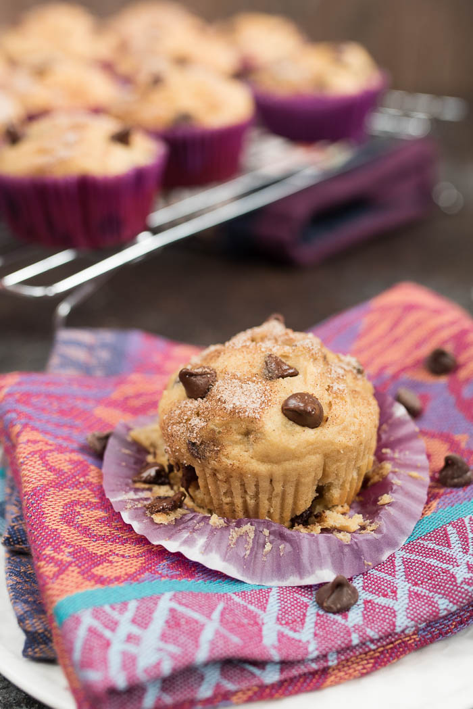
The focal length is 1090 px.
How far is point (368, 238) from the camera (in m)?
0.68
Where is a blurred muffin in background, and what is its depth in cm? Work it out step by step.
Pixel: (192, 121)
Opposite edges: (133, 86), (240, 155)
Apparent size = √((240 − 133)² + (155 − 86)²) = 127 px
Physical size ≈ 6.9 cm
Distance from the camera = focal length × physical size / apparent size = 1090 × 6.9 / 127 = 59.2 cm
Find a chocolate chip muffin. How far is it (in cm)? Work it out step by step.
Pixel: (271, 424)
Opposite edges: (159, 416), (376, 432)
Apparent size = √((376 − 159)² + (432 − 416)²) = 218 px
Physical size ≈ 6.8 cm
Distance from the camera = focal length × physical size / apparent size = 1090 × 6.8 / 218 = 34.0 cm
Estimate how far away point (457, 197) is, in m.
0.75
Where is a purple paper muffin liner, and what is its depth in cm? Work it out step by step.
Pixel: (276, 539)
Opposite edges: (128, 522), (420, 508)
Apparent size = √((420 − 128)² + (522 − 508)²) = 292 px
Physical size ≈ 8.8 cm
Distance from the camera = focal length × physical size / apparent size = 1090 × 8.8 / 292 = 32.8 cm
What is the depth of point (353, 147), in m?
0.70
